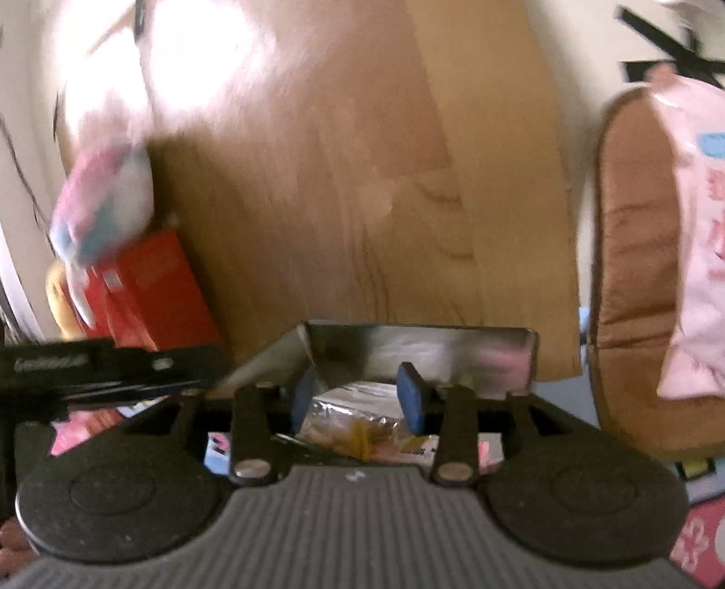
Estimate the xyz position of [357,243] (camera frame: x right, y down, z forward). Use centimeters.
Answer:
(-0.4, -4.6, 30.8)

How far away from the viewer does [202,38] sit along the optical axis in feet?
0.824

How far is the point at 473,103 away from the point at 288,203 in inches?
7.41

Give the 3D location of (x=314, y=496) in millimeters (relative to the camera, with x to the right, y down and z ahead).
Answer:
(-8, 34, 50)

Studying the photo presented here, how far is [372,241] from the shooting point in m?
0.302

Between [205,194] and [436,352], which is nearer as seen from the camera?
[436,352]

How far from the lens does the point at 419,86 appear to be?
0.215 m

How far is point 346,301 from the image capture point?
347 millimetres

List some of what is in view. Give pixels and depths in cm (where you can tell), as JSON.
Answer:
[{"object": "clear-wrapped snack packet", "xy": [357, 431]}, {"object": "shiny open-topped box", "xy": [417, 356]}, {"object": "brown cushion", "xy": [637, 279], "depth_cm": 21.7}, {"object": "pink printed bag", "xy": [696, 233]}]

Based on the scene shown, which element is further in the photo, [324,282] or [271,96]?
[324,282]

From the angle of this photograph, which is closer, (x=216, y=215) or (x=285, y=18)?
(x=285, y=18)

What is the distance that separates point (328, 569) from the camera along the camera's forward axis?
0.035 metres

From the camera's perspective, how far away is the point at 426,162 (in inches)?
9.71

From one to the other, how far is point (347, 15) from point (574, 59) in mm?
179

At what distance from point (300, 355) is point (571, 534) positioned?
0.895 ft

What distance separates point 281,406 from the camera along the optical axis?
3.34 inches

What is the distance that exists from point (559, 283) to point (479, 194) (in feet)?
0.353

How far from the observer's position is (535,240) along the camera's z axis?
25.3 centimetres
